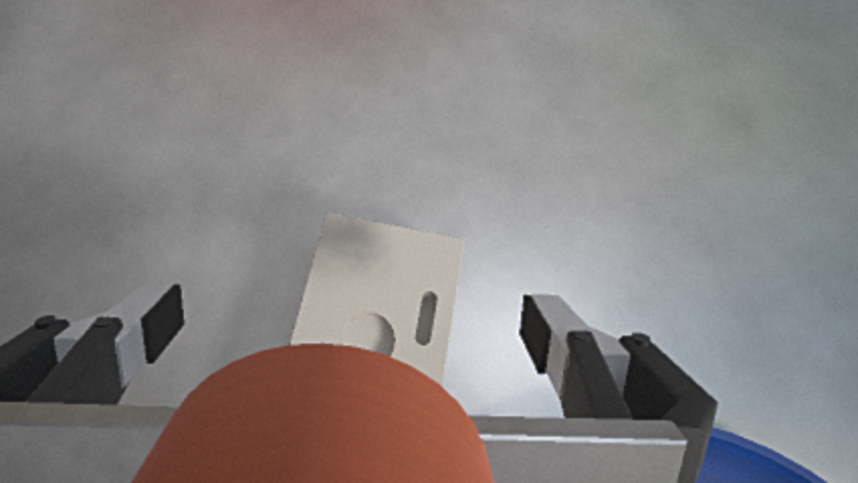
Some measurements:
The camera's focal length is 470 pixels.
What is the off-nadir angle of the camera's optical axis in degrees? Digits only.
18
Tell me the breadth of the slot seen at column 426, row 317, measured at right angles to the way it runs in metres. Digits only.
0.007
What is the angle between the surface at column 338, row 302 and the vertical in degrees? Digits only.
90
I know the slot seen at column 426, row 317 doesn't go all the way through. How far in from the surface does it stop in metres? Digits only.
0.012
